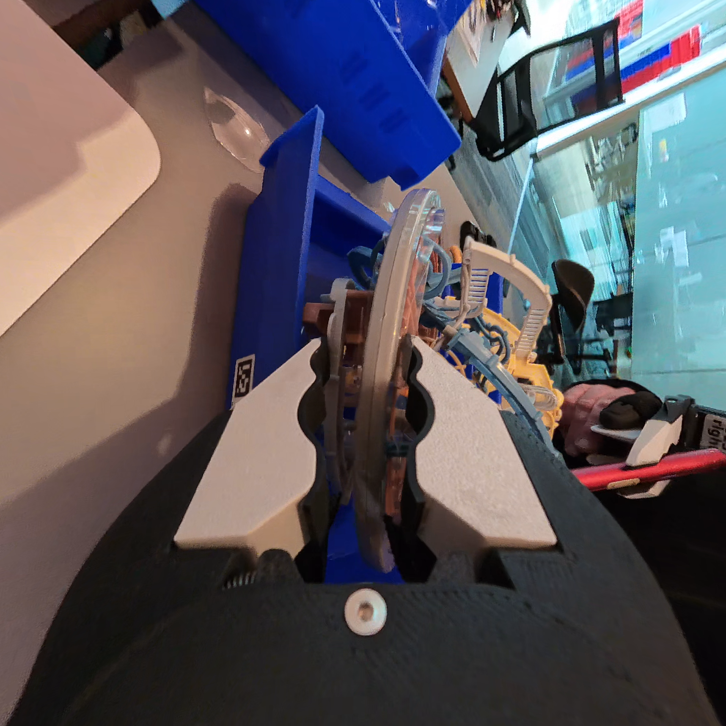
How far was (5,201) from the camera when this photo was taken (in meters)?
0.163

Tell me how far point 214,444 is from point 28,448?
0.147m

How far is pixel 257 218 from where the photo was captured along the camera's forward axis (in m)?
0.226

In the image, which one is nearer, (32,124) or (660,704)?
(660,704)

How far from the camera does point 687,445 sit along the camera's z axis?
0.328 meters

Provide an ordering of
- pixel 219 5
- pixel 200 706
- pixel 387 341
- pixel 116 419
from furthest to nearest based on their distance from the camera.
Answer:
pixel 219 5 > pixel 116 419 > pixel 387 341 > pixel 200 706

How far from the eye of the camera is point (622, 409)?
0.312 m

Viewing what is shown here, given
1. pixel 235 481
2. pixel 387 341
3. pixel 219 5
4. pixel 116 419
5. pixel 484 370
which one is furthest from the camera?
pixel 219 5

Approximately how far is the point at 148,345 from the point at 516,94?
2.470m

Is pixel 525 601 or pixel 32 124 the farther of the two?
pixel 32 124

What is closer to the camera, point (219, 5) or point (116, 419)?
point (116, 419)

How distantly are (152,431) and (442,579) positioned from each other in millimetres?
197

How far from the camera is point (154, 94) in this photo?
21.6 centimetres

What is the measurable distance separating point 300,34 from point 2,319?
248mm

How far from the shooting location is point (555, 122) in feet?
6.004

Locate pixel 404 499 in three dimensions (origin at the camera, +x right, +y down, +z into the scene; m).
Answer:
(0.010, 0.033, 0.079)

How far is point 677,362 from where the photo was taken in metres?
1.923

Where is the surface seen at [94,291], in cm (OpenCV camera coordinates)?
(-14.3, -3.7, 18.6)

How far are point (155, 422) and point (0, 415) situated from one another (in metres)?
0.062

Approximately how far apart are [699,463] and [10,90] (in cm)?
50.6

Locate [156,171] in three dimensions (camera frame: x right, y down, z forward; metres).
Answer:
(-0.123, -0.114, 0.210)

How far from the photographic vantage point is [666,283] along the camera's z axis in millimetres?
2107

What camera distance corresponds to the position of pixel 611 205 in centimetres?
383.1
